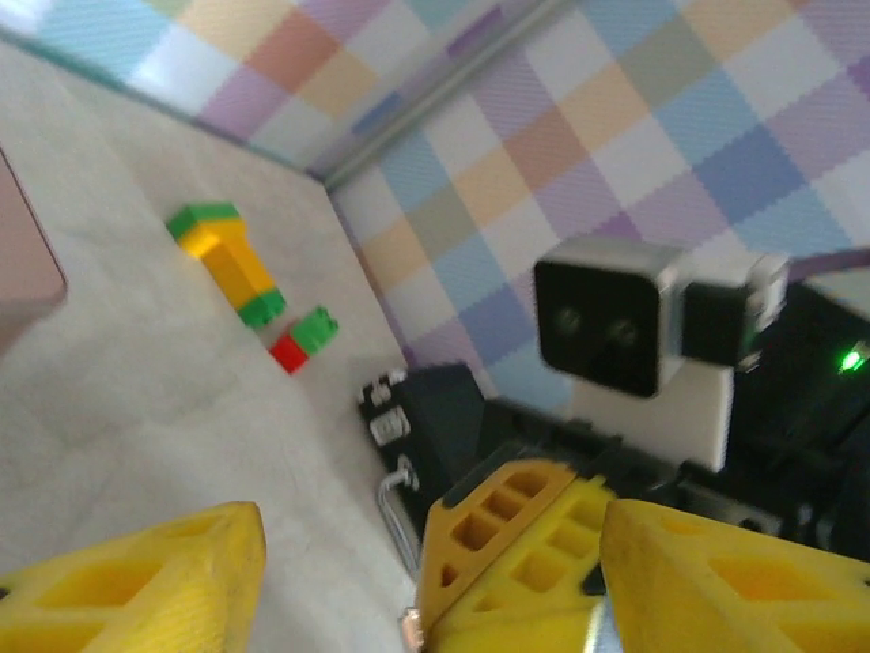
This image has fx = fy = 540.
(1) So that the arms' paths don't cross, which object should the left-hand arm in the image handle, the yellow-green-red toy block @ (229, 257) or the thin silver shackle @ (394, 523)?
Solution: The yellow-green-red toy block
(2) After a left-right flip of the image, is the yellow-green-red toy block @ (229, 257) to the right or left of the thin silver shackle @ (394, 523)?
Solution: Right
